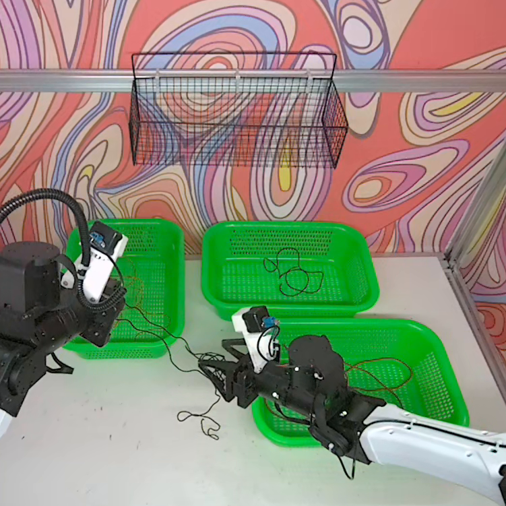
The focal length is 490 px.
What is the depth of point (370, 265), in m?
1.100
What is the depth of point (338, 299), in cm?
116.0
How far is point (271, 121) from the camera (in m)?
1.030
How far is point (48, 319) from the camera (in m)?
0.535
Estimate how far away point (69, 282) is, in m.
0.609
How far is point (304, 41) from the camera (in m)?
0.910
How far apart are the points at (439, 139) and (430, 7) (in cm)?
28.3
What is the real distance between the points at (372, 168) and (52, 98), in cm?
70.0
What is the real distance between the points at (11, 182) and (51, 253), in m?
0.700
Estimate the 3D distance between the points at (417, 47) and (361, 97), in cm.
12.5
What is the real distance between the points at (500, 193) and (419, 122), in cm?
26.8
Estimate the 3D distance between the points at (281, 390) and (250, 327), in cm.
10.2
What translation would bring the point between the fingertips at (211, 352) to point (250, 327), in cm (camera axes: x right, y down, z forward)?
5.2, -4.6, -10.0
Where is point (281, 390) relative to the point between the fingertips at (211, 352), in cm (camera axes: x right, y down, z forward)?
9.8, 4.5, -9.7
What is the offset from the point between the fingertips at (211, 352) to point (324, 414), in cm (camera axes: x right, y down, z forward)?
14.4, 6.6, -15.9
